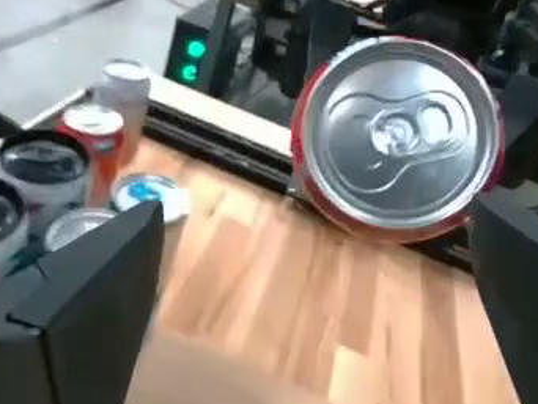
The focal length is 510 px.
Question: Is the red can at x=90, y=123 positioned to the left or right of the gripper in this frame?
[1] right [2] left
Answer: [2]

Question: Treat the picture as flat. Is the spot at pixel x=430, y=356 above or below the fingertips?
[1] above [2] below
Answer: [2]

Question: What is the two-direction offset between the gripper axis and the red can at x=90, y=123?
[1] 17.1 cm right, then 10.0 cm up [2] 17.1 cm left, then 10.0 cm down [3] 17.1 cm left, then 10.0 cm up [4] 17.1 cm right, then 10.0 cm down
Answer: [2]

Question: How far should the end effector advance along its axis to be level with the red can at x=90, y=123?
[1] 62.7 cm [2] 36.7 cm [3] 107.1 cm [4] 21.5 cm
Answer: [2]

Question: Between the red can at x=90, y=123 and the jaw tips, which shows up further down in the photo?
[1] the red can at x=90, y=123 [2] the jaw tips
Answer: [2]

